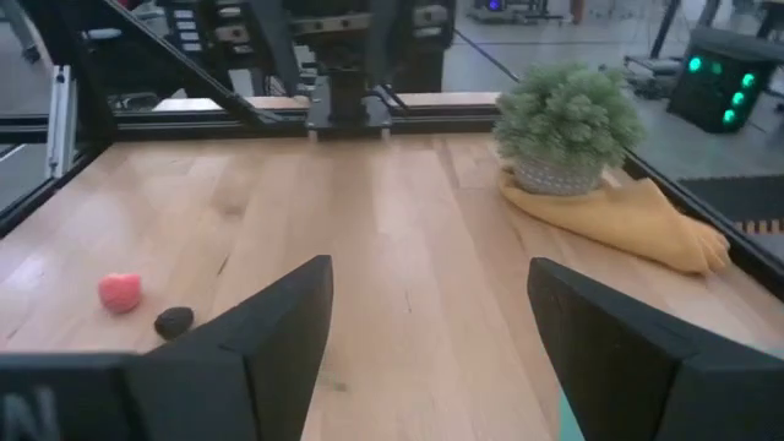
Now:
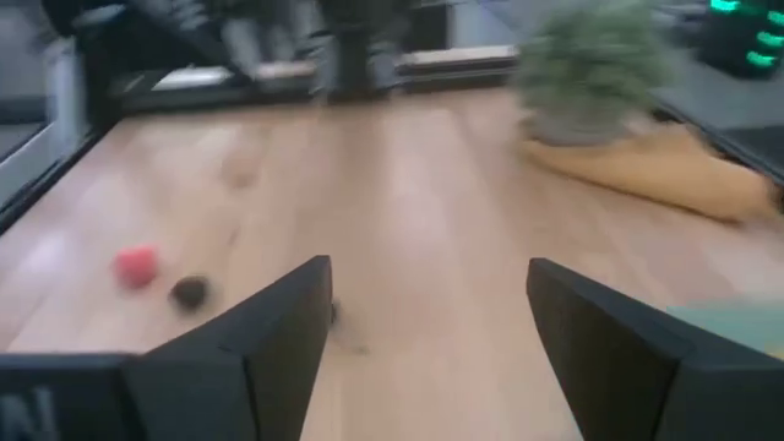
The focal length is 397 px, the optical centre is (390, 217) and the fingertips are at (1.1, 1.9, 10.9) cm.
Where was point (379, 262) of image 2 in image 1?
[362, 298]
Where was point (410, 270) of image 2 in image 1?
[393, 307]
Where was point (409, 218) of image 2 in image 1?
[393, 255]
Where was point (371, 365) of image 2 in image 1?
[352, 402]
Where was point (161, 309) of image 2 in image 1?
[145, 335]
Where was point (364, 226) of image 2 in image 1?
[349, 260]
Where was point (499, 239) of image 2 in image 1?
[478, 281]
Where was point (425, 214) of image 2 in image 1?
[409, 253]
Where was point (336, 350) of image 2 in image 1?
[318, 385]
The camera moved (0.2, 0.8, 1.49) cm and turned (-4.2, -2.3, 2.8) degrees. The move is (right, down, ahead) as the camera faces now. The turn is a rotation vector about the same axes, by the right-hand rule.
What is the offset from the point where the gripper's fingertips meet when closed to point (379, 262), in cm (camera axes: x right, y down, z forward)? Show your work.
Same point in image 1: (362, 298)
Lens distortion: small
Without the rotation = (362, 298) rotated by (4.2, 2.3, -2.8) degrees = (381, 269)
Shift in y = 269 - 262 = 7 px, too small to triangulate
Depth by eye: about 32.2 cm
Right of the camera = (x - centre x) * depth / focal length = (379 - 390) * 32.2 / 397 = -0.9 cm
Down from the camera = (y - centre y) * depth / focal length = (262 - 217) * 32.2 / 397 = 3.6 cm
Offset = (right, down, depth) - fingertips = (-0.9, 3.6, 32.2) - (1.1, 1.9, 10.9) = (-2.0, 1.7, 21.3) cm
Between the fingers? no
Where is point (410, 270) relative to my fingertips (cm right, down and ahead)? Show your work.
Same point in image 1: (393, 307)
Lens distortion: small
Without the rotation = (393, 307) rotated by (4.2, 2.3, -2.8) degrees = (412, 276)
Shift in y = 276 - 270 = 6 px, too small to triangulate
Depth by eye: about 31.5 cm
Right of the camera = (x - centre x) * depth / focal length = (410 - 390) * 31.5 / 397 = 1.6 cm
Down from the camera = (y - centre y) * depth / focal length = (270 - 217) * 31.5 / 397 = 4.2 cm
Offset = (right, down, depth) - fingertips = (1.6, 4.2, 31.5) - (1.1, 1.9, 10.9) = (0.5, 2.3, 20.6) cm
Between the fingers? no
